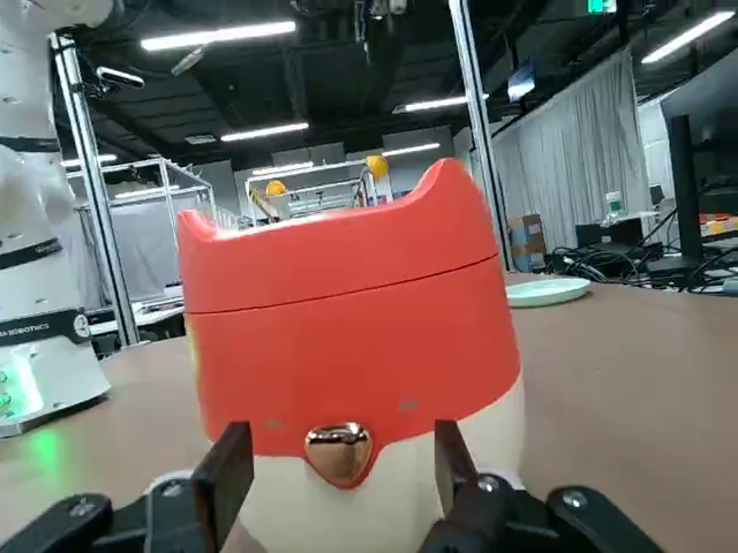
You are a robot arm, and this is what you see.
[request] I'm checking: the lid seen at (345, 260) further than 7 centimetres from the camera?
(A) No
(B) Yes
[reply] (B) Yes
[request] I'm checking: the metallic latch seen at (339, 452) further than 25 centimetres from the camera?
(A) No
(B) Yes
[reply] (A) No
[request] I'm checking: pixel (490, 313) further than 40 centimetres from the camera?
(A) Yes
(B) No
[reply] (B) No
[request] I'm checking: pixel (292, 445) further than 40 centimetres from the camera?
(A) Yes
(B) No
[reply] (B) No
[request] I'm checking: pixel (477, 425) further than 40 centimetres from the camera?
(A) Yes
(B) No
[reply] (B) No
